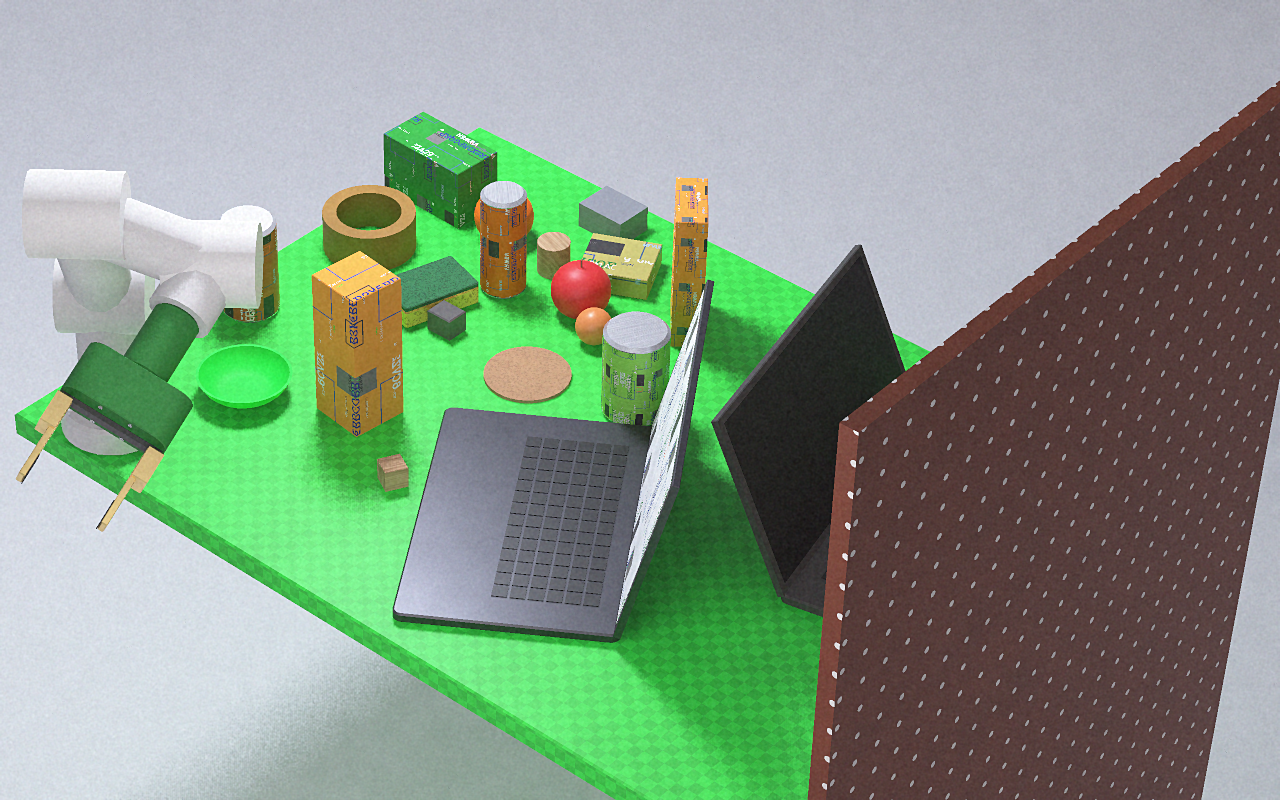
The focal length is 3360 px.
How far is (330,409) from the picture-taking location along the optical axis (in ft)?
12.04

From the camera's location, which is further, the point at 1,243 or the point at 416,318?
the point at 1,243

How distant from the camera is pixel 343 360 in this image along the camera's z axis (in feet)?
11.83

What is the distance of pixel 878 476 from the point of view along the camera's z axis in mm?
2836

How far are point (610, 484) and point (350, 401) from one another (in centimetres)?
29.9

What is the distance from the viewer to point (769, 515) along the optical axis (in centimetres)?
343.4

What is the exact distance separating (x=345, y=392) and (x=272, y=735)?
0.79 metres

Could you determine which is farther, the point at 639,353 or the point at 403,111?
the point at 403,111

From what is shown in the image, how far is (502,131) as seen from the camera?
5.38m

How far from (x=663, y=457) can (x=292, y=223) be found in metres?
1.85

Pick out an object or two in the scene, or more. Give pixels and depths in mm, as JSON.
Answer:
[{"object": "can", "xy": [634, 367], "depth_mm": 3624}, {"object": "box", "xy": [626, 263], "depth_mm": 3874}]

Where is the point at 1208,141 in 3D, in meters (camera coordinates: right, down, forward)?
(0.530, -0.241, 3.128)

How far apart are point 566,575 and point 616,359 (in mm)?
281

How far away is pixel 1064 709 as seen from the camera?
11.194ft

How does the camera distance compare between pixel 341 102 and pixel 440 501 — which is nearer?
pixel 440 501

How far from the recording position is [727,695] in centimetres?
334.9

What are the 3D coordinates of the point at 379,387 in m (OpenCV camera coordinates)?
(-0.282, -0.014, 3.640)

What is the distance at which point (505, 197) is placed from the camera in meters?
3.79
